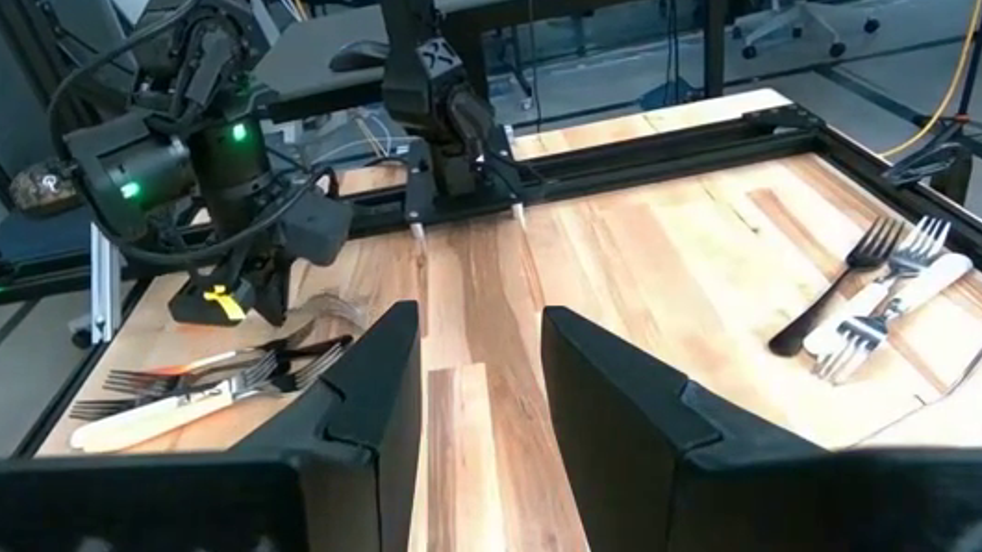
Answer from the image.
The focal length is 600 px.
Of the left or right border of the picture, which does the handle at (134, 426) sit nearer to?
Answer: Left
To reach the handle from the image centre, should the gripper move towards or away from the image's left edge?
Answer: Towards
